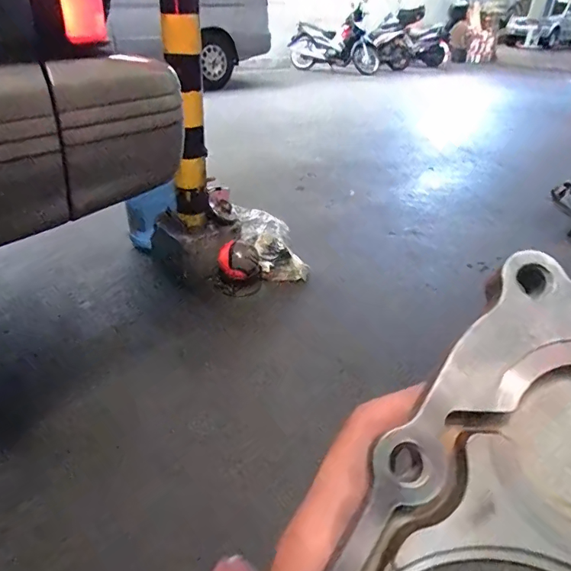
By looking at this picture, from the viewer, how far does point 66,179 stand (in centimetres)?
81.0

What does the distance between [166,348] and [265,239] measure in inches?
21.14

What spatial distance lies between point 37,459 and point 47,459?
2.8 cm

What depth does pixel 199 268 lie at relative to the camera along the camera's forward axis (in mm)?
1545

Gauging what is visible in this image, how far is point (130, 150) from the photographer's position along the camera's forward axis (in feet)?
2.785

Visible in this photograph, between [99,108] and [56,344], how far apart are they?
32.07 inches

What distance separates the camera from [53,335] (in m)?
1.352

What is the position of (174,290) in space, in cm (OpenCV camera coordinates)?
(-39.7, 1.8, 156.0)

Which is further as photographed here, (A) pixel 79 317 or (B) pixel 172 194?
(B) pixel 172 194

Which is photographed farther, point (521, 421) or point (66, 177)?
point (66, 177)

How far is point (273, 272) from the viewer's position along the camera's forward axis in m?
1.561

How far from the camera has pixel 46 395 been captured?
3.829 ft

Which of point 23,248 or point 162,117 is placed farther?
point 23,248

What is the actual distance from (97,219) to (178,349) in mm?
617

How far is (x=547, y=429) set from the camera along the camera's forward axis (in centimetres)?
12.3

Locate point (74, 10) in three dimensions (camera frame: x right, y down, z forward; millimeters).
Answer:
(-339, -442, 701)

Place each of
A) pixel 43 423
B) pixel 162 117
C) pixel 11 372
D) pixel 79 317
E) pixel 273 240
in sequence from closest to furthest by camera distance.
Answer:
1. pixel 162 117
2. pixel 43 423
3. pixel 11 372
4. pixel 79 317
5. pixel 273 240

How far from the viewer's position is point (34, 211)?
0.856 meters

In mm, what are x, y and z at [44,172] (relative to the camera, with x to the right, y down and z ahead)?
(-431, -203, 781)

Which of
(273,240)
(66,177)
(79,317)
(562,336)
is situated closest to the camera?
(562,336)

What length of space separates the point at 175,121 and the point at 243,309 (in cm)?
81.7

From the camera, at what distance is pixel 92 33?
30.91 inches
